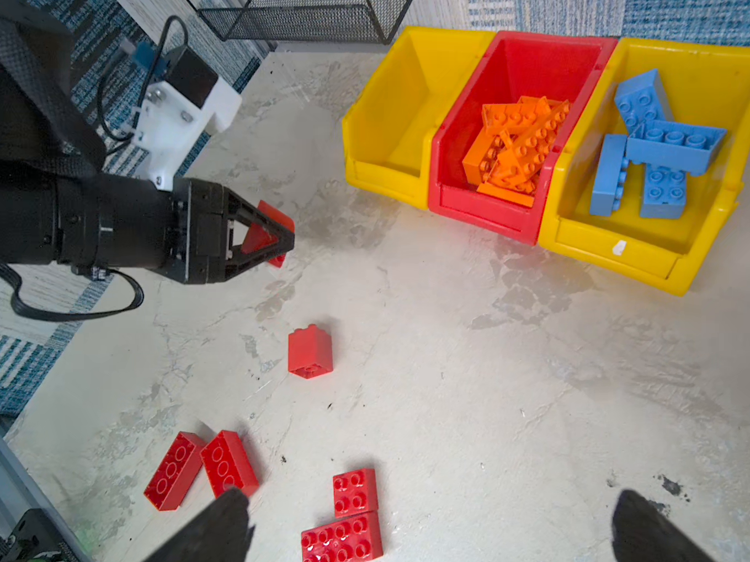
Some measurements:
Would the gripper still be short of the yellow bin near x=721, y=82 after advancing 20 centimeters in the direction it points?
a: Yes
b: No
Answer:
a
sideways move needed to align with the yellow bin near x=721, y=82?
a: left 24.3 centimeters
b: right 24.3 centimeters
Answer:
b
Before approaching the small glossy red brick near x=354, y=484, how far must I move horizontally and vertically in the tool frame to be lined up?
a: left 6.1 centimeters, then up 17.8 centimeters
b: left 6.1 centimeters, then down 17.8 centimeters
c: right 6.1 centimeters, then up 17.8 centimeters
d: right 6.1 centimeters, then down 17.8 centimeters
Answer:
b
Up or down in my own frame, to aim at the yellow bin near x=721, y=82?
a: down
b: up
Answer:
b
